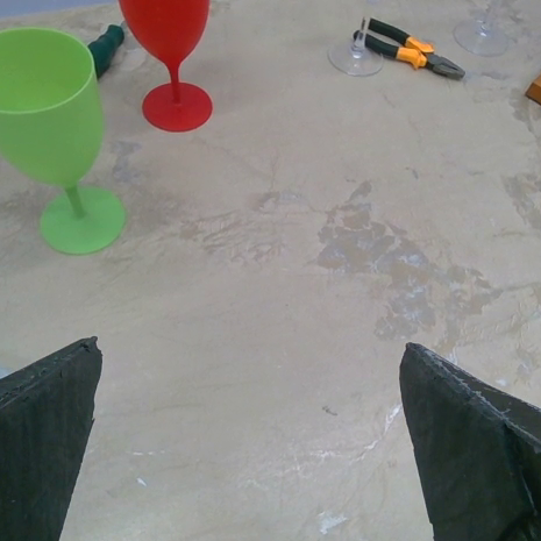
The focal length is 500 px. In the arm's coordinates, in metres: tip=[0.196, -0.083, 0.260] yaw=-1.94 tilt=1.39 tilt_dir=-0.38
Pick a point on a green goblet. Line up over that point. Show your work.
Green goblet: pixel (25, 68)
Where the gripper would land: (235, 481)
Error right in the image ~ -0.163 m
Error up in the image ~ 0.247 m
Image right, in the arm's axes = (cos(yaw), sin(yaw)) = (cos(-1.94), sin(-1.94)) = (-0.361, -0.933)
Image up, in the arm's axes = (-sin(yaw), cos(yaw)) = (0.933, -0.361)
Move = error right * image right + error up * image up = -0.163 * (-0.361, -0.933) + 0.247 * (0.933, -0.361) = (0.289, 0.063) m
Target = tip + move = (0.196, -0.083) + (0.289, 0.063) = (0.485, -0.020) m
Length of the move = sqrt(0.289**2 + 0.063**2) = 0.296 m
Lined up before the move (within 0.02 m)? 0.296 >= 0.02, so no
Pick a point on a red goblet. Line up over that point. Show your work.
Red goblet: pixel (165, 9)
Where the gripper would land: (235, 481)
Error right in the image ~ -0.076 m
Error up in the image ~ 0.335 m
Image right, in the arm's axes = (cos(yaw), sin(yaw)) = (cos(-1.94), sin(-1.94)) = (-0.361, -0.933)
Image up, in the arm's axes = (-sin(yaw), cos(yaw)) = (0.933, -0.361)
Move = error right * image right + error up * image up = -0.076 * (-0.361, -0.933) + 0.335 * (0.933, -0.361) = (0.340, -0.050) m
Target = tip + move = (0.196, -0.083) + (0.340, -0.050) = (0.536, -0.133) m
Length of the move = sqrt(0.340**2 + (-0.050)**2) = 0.344 m
Lined up before the move (within 0.02 m)? 0.344 >= 0.02, so no
